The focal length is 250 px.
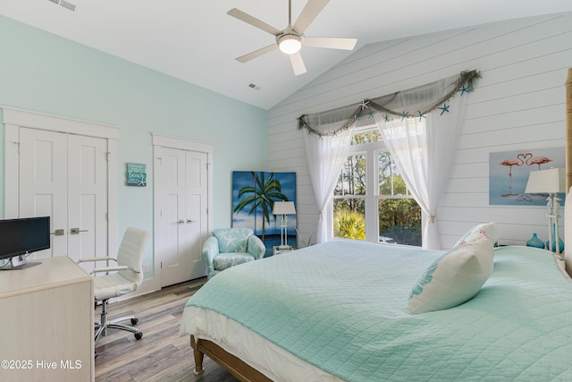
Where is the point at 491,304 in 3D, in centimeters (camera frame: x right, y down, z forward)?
(85, 47, 105)

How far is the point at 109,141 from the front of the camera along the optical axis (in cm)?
322

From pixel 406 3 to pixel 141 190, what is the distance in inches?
156

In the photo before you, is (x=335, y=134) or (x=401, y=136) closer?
(x=401, y=136)

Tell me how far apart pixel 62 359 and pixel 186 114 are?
3286 millimetres

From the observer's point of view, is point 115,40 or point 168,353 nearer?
point 168,353

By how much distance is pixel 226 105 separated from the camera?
178 inches

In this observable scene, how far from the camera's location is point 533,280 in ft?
4.04

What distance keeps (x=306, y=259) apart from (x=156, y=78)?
335 cm

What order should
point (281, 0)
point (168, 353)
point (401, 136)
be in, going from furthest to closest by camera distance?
1. point (401, 136)
2. point (281, 0)
3. point (168, 353)

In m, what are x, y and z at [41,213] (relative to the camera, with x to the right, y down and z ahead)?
(-2.65, 0.24, 2.74)

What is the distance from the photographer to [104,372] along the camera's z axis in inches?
76.6

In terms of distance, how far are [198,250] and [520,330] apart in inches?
157

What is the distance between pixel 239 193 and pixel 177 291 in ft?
5.91

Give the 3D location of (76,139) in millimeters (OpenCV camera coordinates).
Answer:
(-2478, -613, 2990)

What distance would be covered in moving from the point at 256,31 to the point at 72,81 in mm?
2275

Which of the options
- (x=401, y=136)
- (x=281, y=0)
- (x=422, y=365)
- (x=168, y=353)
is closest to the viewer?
(x=422, y=365)

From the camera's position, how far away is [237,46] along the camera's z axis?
343cm

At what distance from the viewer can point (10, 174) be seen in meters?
2.57

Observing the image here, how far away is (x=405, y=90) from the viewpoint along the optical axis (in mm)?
3434

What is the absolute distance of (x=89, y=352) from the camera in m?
1.73

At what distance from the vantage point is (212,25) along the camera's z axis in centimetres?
305

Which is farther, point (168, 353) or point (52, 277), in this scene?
point (168, 353)
